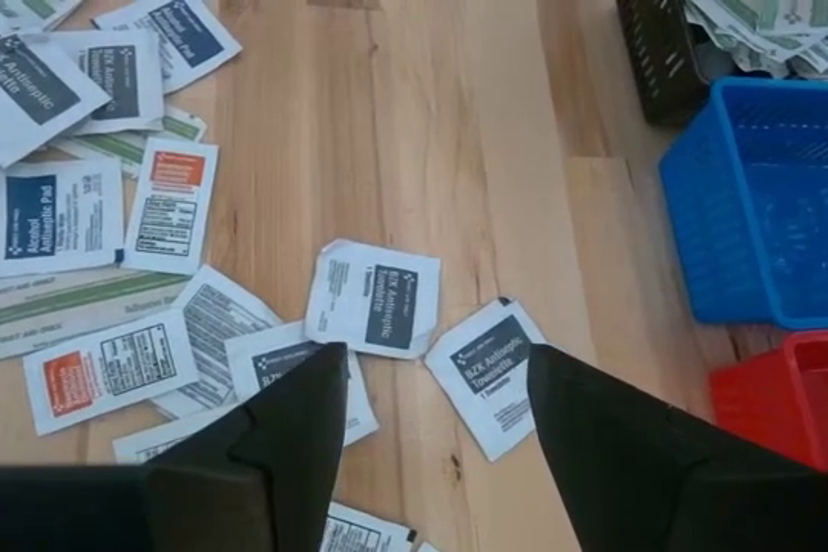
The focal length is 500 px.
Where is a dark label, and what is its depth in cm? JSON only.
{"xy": [396, 281], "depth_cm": 22.7}
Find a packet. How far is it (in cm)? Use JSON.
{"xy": [55, 212], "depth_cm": 20.9}
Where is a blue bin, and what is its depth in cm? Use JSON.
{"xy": [770, 167], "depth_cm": 28.0}
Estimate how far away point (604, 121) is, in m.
0.273
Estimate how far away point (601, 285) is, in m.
0.246
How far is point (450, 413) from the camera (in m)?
0.217
